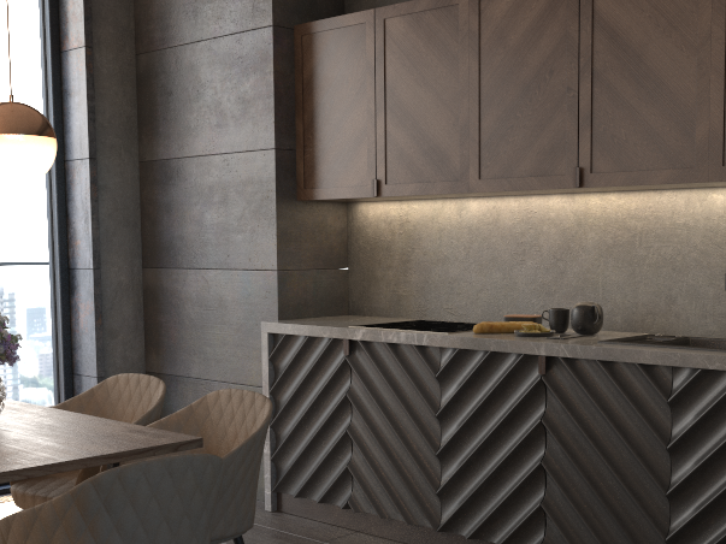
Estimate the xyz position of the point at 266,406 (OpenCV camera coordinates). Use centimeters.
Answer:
(-32, 45, 356)

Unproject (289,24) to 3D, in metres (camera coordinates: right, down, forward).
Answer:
(-0.36, -1.22, 5.40)

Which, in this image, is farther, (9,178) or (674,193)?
(674,193)

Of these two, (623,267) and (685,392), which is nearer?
(685,392)

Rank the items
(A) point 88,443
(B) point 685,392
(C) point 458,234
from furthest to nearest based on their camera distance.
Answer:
(C) point 458,234
(B) point 685,392
(A) point 88,443

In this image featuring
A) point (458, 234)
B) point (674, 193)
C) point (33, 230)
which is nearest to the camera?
point (674, 193)

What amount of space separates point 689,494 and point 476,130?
1.80 metres

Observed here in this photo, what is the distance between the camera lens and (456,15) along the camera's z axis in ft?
15.3

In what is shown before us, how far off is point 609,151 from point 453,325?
3.88 feet

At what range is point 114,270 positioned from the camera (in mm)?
6081

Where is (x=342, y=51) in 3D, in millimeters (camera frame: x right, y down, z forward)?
(-94, -1052, 5183)

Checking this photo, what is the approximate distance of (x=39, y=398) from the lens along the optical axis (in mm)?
6052

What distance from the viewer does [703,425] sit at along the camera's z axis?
11.9ft

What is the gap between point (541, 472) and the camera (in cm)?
412

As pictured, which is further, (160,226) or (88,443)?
(160,226)

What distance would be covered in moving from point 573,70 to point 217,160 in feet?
7.08

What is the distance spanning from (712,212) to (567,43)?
0.88 metres

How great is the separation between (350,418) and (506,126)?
1.50 metres

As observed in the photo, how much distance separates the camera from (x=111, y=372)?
607 centimetres

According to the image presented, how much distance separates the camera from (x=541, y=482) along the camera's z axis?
4136mm

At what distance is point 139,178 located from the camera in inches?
244

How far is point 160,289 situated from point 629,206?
281 centimetres

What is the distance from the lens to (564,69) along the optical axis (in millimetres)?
4280
